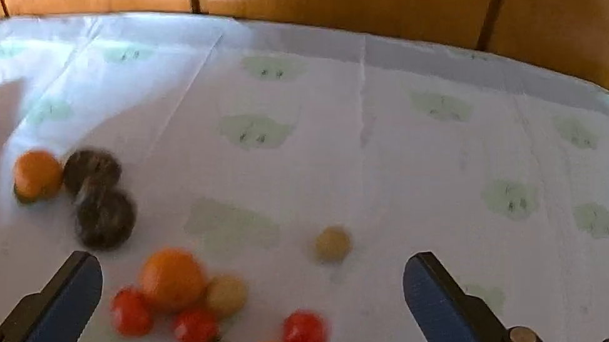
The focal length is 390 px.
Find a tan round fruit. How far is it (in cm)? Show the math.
Pixel: (226, 294)
Edge pixels: (204, 296), (247, 296)
Size in the image = 247 - 204 = 43 px
Real size ≈ 2.5 cm
Depth = focal length * real size / size in the image = 390 * 2.5 / 43 = 22.7 cm
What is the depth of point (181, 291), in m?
0.206
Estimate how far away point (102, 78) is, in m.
0.392
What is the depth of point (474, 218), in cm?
26.3
